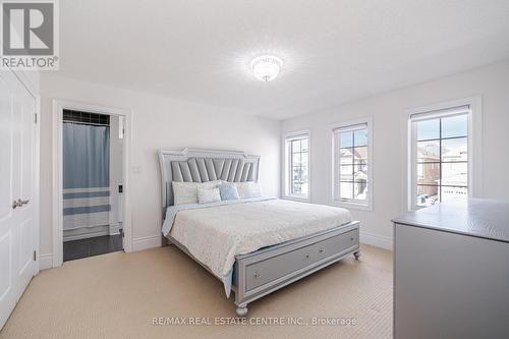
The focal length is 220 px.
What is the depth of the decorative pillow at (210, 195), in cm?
340.0
